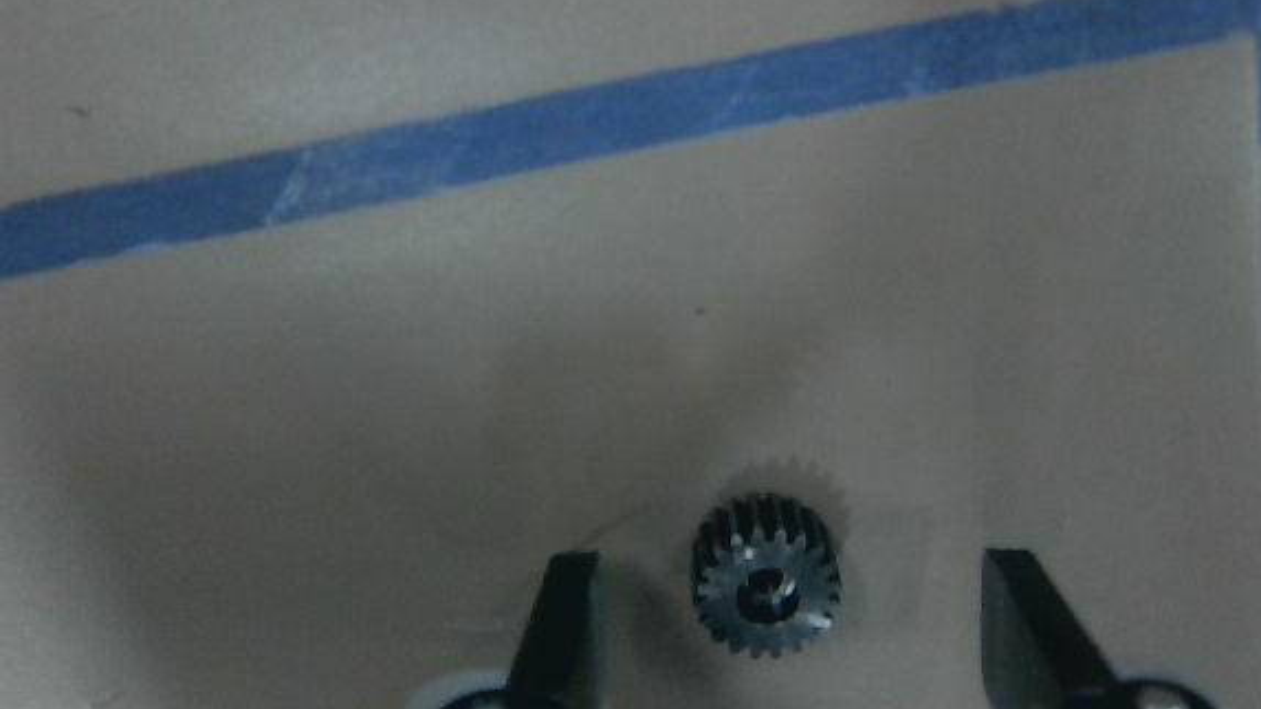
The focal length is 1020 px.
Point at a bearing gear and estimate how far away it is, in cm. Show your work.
Position in the image: (764, 558)
Edge pixels: (766, 494), (766, 650)
Apparent span = 650 − 494 = 156 px
Real span ≈ 2.4 cm
Depth = focal length × real span / apparent span = 1020 × 2.4 / 156 = 15.7 cm
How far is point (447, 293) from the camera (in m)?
0.146
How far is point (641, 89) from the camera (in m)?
0.139
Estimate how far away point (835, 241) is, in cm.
14.6
